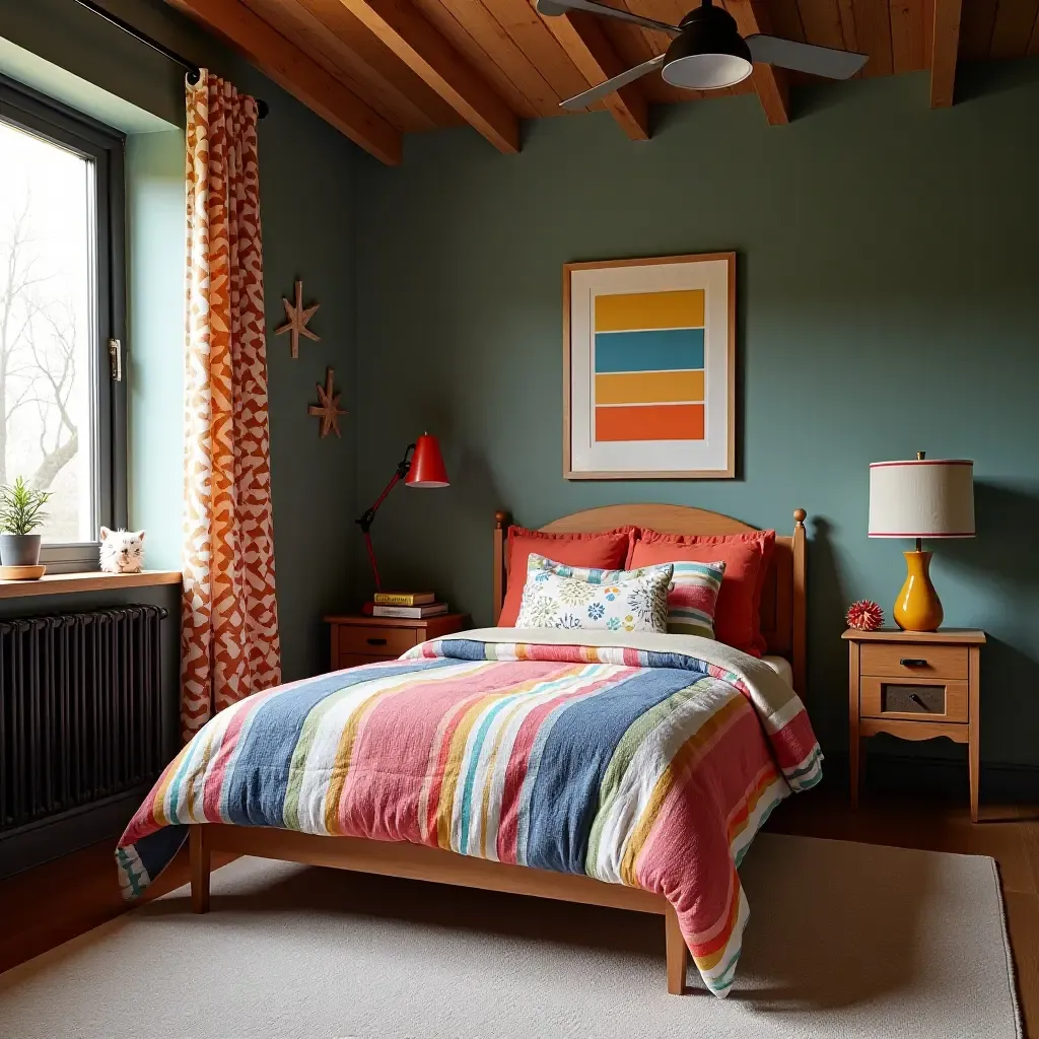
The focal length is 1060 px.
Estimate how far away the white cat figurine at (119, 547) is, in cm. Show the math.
Edge pixels: (122, 530), (122, 573)
Physical span ≈ 14.0 cm
Span in pixels = 573 - 530 = 43 px
Distance = focal length * physical span / span in pixels = 1060 * 14.0 / 43 = 345.1 cm
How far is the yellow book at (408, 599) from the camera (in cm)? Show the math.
Edge pixels: (373, 599), (435, 599)
Physical span ≈ 25.2 cm
Span in pixels = 435 - 373 = 62 px
Distance = focal length * physical span / span in pixels = 1060 * 25.2 / 62 = 430.8 cm
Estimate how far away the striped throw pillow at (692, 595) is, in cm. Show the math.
Edge pixels: (696, 562), (696, 635)
Physical span ≈ 25.7 cm
Span in pixels = 635 - 562 = 73 px
Distance = focal length * physical span / span in pixels = 1060 * 25.7 / 73 = 373.2 cm
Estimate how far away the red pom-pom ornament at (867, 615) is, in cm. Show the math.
Edge pixels: (845, 615), (883, 615)
Physical span ≈ 13.6 cm
Span in pixels = 883 - 845 = 38 px
Distance = focal length * physical span / span in pixels = 1060 * 13.6 / 38 = 379.4 cm
